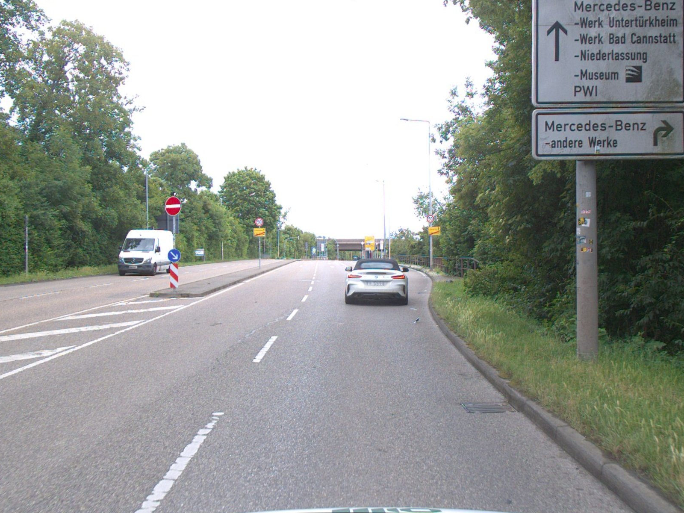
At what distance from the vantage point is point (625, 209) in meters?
13.3

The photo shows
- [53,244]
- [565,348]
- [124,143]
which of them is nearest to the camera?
[565,348]

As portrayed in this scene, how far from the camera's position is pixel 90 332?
11909mm

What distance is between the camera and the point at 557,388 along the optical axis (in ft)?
21.2

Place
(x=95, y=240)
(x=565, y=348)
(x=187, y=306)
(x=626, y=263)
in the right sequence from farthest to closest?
(x=95, y=240), (x=187, y=306), (x=626, y=263), (x=565, y=348)

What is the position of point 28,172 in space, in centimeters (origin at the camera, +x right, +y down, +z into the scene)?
(-1487, -378, 3285)

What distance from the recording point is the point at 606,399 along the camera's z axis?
6229mm

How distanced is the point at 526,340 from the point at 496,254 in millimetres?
15545

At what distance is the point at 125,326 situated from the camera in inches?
506

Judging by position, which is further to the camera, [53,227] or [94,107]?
[94,107]

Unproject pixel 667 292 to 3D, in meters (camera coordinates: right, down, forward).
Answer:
(5.00, 0.53, 10.52)

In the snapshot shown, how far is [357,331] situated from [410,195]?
52.6 meters

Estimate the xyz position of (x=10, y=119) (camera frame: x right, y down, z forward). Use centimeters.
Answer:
(-1898, -747, 3970)

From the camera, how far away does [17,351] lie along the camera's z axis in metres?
9.78

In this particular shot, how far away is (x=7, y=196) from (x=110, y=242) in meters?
16.5

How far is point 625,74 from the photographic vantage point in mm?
8543

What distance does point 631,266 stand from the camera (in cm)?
1313

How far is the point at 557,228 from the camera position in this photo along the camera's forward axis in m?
14.4

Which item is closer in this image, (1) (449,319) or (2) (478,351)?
(2) (478,351)

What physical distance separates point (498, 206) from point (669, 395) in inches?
335

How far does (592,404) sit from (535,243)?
9.04 m

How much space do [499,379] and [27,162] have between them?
32.9 metres

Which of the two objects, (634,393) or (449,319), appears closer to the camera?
(634,393)
